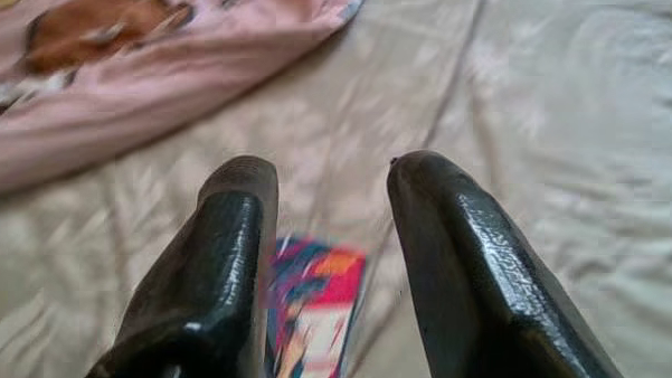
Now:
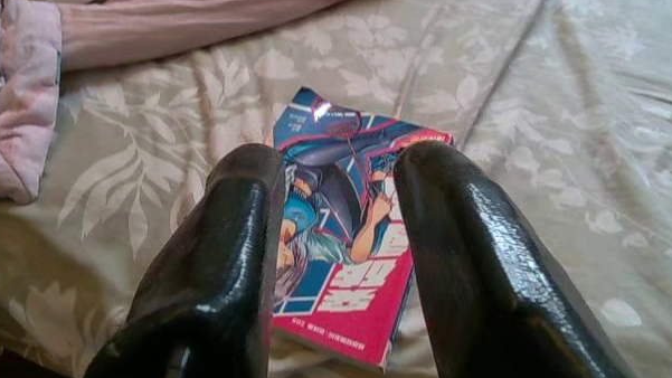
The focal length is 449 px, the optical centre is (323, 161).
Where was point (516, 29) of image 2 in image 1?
[430, 106]
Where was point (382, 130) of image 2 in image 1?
[295, 255]
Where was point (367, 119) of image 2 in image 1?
[281, 242]
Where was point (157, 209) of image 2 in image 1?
[68, 367]
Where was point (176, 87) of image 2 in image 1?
[85, 212]
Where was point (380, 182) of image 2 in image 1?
[293, 321]
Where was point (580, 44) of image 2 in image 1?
[490, 121]
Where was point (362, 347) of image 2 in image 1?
out of view
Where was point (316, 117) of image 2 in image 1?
hidden
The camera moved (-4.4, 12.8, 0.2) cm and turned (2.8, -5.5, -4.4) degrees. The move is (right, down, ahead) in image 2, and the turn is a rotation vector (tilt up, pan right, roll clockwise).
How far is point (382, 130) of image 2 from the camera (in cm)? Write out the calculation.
Match in image 1: (295, 255)
Lens distortion: small
Corrected for the turn = (295, 255) rotated by (-2.8, 5.5, 4.4) degrees = (330, 277)
Shift in y = 277 - 130 = 147 px
Pixels from centre = 277 - 161 = 116 px
Depth = (focal length * move down - pixels from centre * move ahead) / shift = (449 * 12.8 - 116 * 0.2) / 147 = (5747.2 - 23.2) / 147 = 5724 / 147 = 38.9 cm
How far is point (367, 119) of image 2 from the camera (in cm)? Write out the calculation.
Match in image 1: (281, 242)
Lens distortion: small
Corrected for the turn = (281, 242) rotated by (-2.8, 5.5, 4.4) degrees = (317, 263)
Shift in y = 263 - 119 = 144 px
Pixels from centre = 263 - 161 = 102 px
Depth = (focal length * move down - pixels from centre * move ahead) / shift = (449 * 12.8 - 102 * 0.2) / 144 = (5747.2 - 20.4) / 144 = 5726.8 / 144 = 39.8 cm
